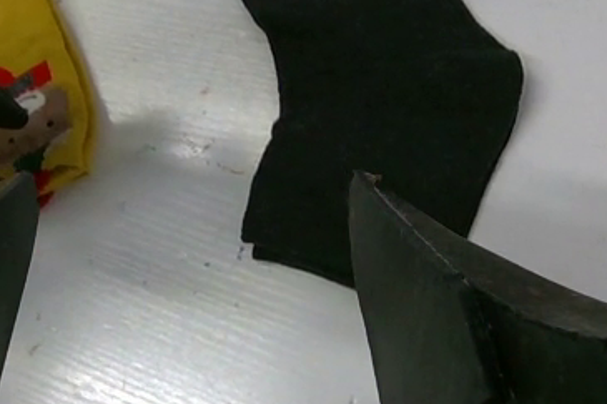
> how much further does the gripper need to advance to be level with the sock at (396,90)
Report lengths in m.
Around 0.107 m
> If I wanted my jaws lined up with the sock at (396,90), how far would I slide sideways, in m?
0.083 m to the right
